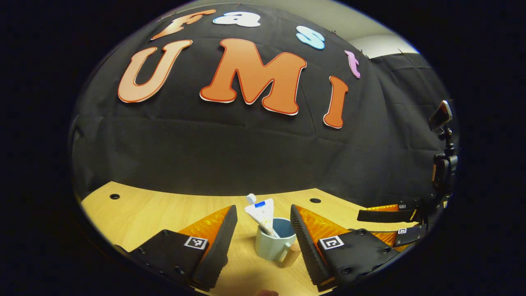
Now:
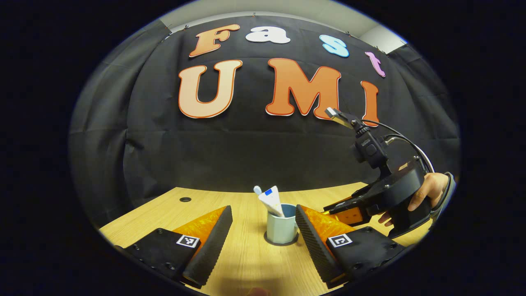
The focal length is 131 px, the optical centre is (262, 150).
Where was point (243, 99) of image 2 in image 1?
[179, 82]
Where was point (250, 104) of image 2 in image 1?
[186, 88]
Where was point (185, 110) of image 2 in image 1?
[121, 93]
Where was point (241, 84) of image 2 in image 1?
[181, 65]
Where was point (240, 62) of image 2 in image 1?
[189, 42]
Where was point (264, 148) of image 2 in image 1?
[192, 142]
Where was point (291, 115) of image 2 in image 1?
[231, 102]
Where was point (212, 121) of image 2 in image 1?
[142, 107]
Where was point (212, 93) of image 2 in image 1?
[149, 75]
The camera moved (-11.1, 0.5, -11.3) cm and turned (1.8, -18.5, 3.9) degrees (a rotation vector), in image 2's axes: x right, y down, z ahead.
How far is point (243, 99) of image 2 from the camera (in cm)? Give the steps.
In image 1: (179, 82)
Lens distortion: too large to triangulate
Depth: about 54.4 cm
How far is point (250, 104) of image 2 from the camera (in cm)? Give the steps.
In image 1: (186, 88)
Lens distortion: too large to triangulate
Depth: about 54.9 cm
